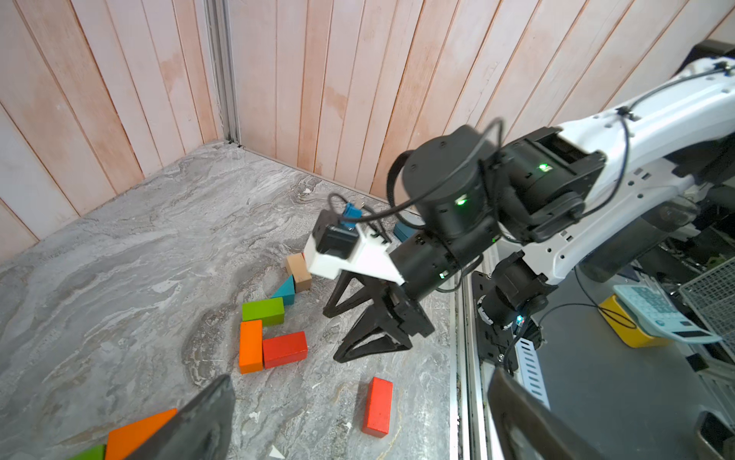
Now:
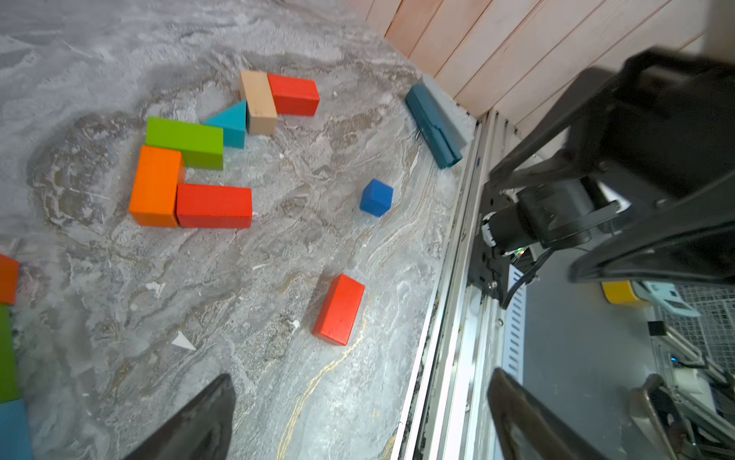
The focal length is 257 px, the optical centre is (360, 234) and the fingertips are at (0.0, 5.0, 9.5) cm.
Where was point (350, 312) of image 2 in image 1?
[386, 406]
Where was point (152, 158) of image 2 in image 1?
[246, 329]
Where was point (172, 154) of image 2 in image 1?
[257, 322]
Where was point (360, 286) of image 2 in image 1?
[389, 384]
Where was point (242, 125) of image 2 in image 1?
[292, 290]
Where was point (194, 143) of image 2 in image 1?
[267, 311]
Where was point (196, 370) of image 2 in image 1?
out of view
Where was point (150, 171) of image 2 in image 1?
[246, 337]
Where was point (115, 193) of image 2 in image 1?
[226, 356]
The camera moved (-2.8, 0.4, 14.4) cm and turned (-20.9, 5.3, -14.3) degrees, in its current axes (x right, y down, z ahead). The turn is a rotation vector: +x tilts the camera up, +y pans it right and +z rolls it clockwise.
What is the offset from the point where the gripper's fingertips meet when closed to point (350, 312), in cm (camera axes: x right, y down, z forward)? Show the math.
Match in image 1: (386, 406)
Lens distortion: small, but non-square pixels can throw off triangulation
Depth ~ 25.0 cm
Right of the camera ~ -1.0 cm
Down from the camera ~ 7.0 cm
Offset = (right, down, depth) - fingertips = (-1.0, 7.0, 25.0) - (0.0, 5.0, 9.5) = (-1.0, 2.0, 15.5) cm
Would the fingertips close on that exact spot? no
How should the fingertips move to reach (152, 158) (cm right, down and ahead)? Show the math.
Match in image 1: (246, 329)
Lens distortion: small
Without the rotation = (246, 329) rotated by (20.9, -5.3, 14.3) degrees = (214, 201)
Shift in x = 214 - 152 = 62 px
Pixels from centre = 214 - 360 = -146 px
Depth = (focal length * move right - pixels from centre * move ahead) / shift = (257 * (-2.8) - (-146) * 14.4) / 62 = (-719.6 - (-2102.4)) / 62 = 1382.8 / 62 = 22.3 cm
Right of the camera ~ -18.1 cm
Down from the camera ~ -6.2 cm
Offset = (right, down, depth) - fingertips = (-18.1, -6.2, 22.3) - (0.0, 5.0, 9.5) = (-18.1, -11.2, 12.8) cm
Would the fingertips close on that exact spot? no
